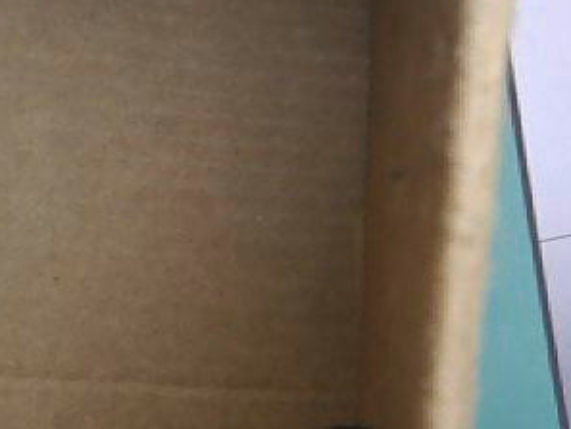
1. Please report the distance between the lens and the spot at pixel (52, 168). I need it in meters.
Roughly 0.174 m
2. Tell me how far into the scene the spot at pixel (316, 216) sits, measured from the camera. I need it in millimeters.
Roughly 171 mm
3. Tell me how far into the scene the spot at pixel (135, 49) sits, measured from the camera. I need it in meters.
Roughly 0.173 m
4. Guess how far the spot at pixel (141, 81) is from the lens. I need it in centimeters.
Roughly 17.3 cm
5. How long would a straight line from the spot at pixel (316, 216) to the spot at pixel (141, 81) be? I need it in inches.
Roughly 1.5 in
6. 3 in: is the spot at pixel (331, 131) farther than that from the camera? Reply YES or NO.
YES
